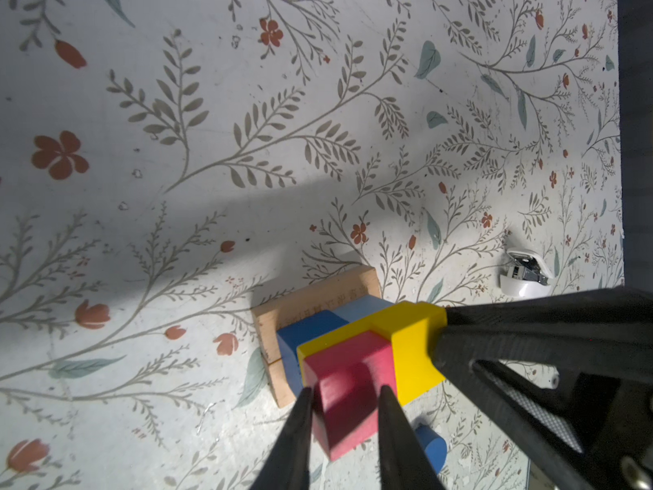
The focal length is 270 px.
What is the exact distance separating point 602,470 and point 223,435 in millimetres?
160

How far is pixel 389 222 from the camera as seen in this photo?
19.0 cm

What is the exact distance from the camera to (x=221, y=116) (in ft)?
0.46

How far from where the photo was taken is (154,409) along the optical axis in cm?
13.4

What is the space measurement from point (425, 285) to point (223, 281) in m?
0.14

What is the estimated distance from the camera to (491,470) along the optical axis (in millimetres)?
266

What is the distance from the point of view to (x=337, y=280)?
6.33 inches

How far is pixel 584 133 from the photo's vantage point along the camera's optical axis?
1.045 ft

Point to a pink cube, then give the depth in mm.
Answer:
[347, 368], 91 mm

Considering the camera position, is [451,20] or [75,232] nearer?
[75,232]

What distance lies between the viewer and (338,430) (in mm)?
91

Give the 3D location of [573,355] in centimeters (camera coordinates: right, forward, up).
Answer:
(7.8, 8.1, -3.3)

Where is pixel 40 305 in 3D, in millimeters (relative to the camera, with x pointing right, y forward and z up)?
(-111, 115, -22)

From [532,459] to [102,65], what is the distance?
0.21m

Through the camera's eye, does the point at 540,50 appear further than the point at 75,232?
Yes

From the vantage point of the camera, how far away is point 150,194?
129mm

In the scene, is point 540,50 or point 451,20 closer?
point 451,20

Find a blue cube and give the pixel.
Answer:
(292, 339)

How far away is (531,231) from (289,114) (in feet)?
0.89
